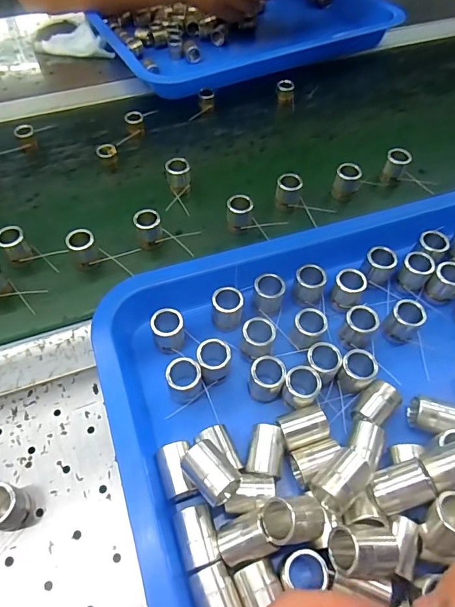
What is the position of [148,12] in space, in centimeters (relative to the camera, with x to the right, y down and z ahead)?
(-11.5, -41.9, 60.4)

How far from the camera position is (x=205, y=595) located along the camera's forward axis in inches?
9.12

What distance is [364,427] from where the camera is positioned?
0.281 meters

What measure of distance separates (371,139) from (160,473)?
0.415 m

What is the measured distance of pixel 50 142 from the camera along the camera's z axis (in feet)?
1.539

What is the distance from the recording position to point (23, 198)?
41.8 centimetres

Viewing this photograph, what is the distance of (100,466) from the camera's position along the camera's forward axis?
0.281 meters

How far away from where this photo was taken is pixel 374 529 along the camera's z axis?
24.4 centimetres

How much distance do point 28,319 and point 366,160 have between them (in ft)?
1.220

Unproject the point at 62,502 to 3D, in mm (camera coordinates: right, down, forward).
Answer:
(-103, 124, 269)

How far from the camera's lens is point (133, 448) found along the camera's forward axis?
0.256 meters

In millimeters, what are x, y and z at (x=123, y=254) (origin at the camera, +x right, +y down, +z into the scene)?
(-92, -43, 375)

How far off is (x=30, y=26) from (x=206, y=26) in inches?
10.30

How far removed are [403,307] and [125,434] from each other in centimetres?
21.5

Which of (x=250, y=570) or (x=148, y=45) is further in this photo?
(x=148, y=45)

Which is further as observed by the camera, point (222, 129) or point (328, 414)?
point (222, 129)

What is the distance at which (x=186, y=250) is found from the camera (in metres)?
0.388

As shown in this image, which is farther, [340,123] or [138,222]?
[340,123]

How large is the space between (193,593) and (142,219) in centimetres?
27.2

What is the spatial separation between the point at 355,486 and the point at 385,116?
43.3 cm

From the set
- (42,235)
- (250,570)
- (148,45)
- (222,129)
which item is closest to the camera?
(250,570)

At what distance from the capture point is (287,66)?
0.567 metres

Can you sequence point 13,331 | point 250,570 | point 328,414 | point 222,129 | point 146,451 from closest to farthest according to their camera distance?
point 250,570, point 146,451, point 328,414, point 13,331, point 222,129
